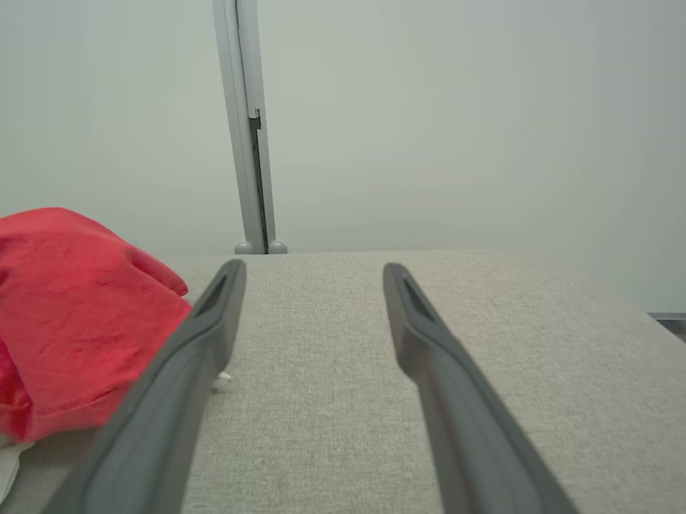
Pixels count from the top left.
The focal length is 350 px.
<question>the camera and the garment at (48, 315) more than 300 millimetres apart? Format: JSON</question>
<answer>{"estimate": false}</answer>
<question>At what distance from the camera does the spot at (480, 130) appear? [mm] Format: JSON</question>
<answer>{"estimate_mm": 621}</answer>
<question>Find the depth of the spot at (454, 432). [mm] Format: JSON</question>
<answer>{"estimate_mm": 63}</answer>
<question>How far is the spot at (501, 223) located from the garment at (48, 315)? [mm] Format: JSON</question>
<answer>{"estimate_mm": 718}</answer>
<question>How far apart, point to point, are the spot at (211, 114) and the spot at (480, 130)? [mm] Format: JSON</question>
<answer>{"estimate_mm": 472}</answer>
